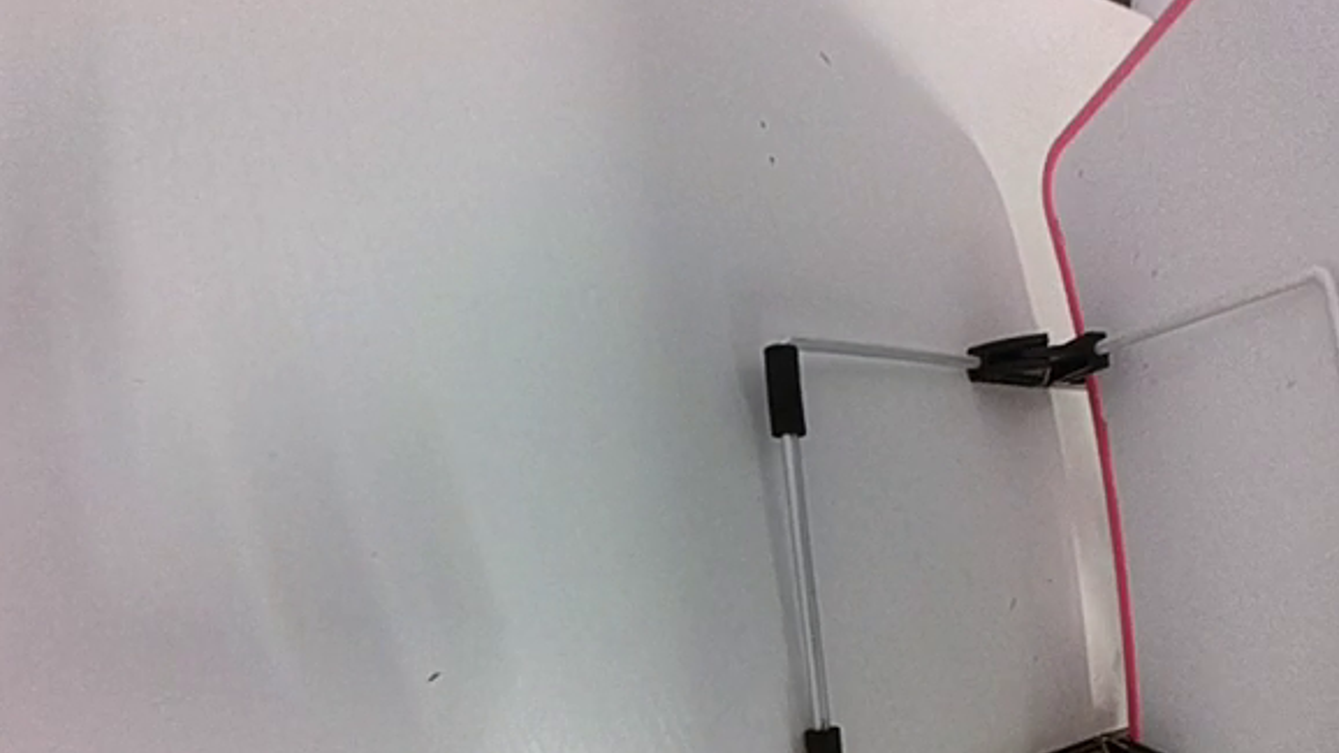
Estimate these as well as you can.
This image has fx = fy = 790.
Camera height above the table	191mm
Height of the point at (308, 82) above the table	0mm
